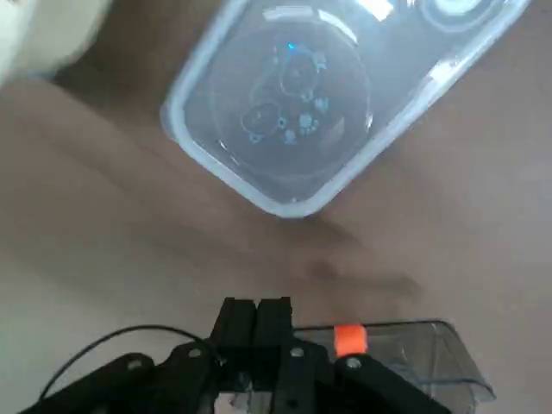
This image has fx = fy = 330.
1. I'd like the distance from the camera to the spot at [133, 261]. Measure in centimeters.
25.3 centimeters
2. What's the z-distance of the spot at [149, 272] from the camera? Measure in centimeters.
25.8 centimeters
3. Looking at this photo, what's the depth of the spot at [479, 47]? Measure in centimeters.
17.2 centimeters
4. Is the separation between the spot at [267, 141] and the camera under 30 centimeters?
yep
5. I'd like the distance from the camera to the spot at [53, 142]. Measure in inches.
8.3 inches
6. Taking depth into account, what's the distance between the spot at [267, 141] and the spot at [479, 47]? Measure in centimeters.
12.3 centimeters
